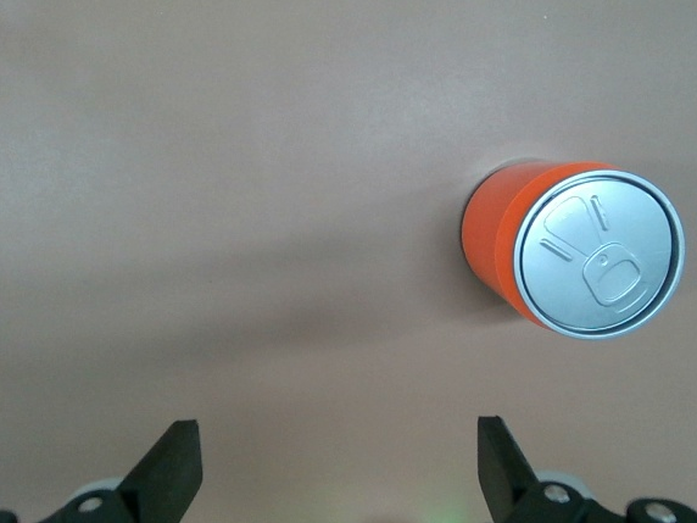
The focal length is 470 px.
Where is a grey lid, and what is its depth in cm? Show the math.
Position in the image: (600, 251)
Edge pixels: (537, 316), (661, 193)
Size in pixels = sqrt((661 - 537)**2 + (316 - 193)**2) = 175 px
Physical size ~ 16.3 cm
Depth = focal length * physical size / size in pixels = 470 * 16.3 / 175 = 43.8 cm
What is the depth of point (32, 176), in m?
0.622
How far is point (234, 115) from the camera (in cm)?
60.6
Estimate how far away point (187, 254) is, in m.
0.637
